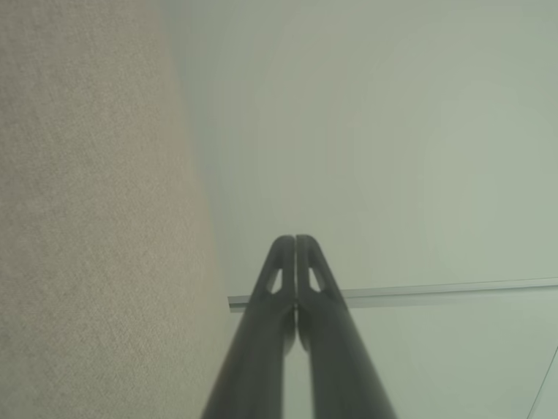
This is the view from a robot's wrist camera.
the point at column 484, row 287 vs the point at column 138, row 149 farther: The point at column 484, row 287
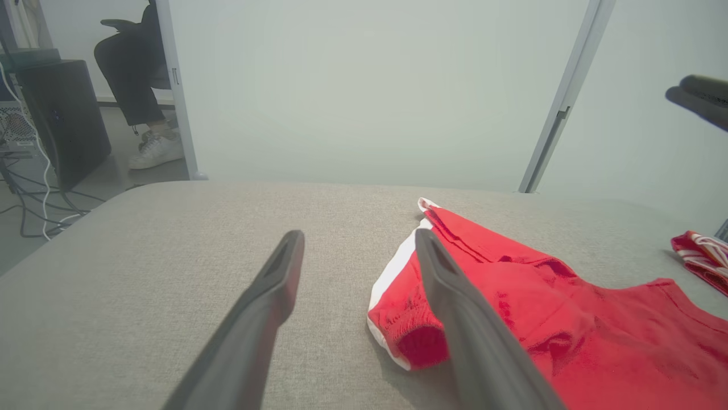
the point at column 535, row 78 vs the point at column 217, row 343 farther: The point at column 535, row 78
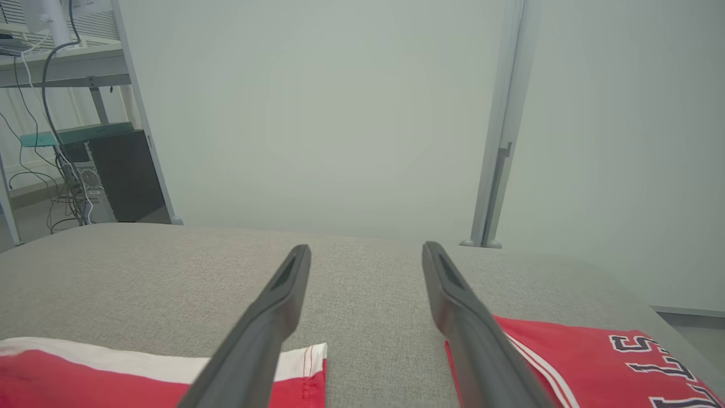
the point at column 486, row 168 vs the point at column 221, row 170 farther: The point at column 221, row 170
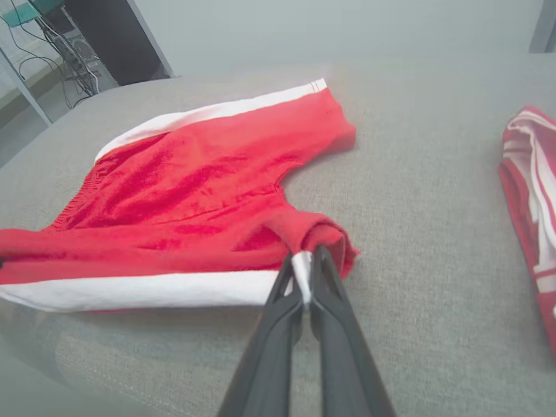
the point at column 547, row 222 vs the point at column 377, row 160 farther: The point at column 377, row 160
